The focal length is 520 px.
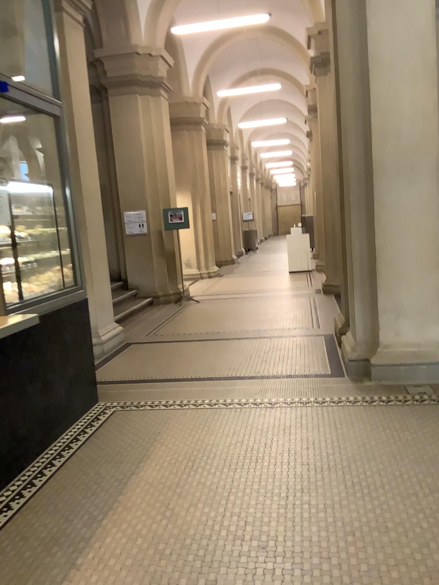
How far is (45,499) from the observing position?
2.96m

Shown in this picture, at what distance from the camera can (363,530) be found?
242 centimetres

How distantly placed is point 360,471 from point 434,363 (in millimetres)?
1894

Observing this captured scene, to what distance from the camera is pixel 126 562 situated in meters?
2.34

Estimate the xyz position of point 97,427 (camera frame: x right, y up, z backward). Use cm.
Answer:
(-92, -102, -396)

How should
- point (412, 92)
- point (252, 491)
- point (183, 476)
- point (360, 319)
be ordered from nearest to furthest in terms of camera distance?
point (252, 491) < point (183, 476) < point (412, 92) < point (360, 319)

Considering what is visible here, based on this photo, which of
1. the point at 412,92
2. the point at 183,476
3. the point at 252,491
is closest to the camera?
the point at 252,491

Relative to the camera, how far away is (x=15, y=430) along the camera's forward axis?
10.7ft

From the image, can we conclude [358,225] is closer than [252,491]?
No

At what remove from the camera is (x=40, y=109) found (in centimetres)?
390

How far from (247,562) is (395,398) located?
226 cm

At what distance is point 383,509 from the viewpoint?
2.58 metres

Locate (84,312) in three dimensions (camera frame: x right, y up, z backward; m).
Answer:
(-1.15, -0.17, -4.49)

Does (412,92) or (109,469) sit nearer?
(109,469)

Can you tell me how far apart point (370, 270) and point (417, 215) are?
59 centimetres

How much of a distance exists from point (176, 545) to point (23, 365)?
1.60m

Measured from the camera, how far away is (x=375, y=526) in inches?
96.4

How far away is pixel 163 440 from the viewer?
363 cm

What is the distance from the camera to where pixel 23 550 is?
249 cm

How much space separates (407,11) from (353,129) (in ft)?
3.22

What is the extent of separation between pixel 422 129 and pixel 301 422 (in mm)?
2573

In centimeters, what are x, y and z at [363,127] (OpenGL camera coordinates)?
(122, 140, -441)

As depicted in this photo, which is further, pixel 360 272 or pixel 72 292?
pixel 360 272
